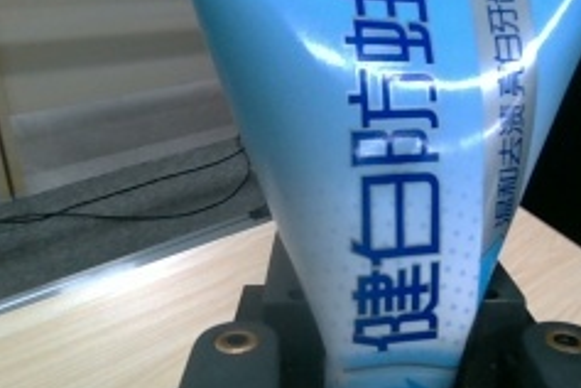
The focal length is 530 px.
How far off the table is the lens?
Around 0.317 m.
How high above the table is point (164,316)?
Around 0.000 m.
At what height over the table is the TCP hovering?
Around 0.243 m.
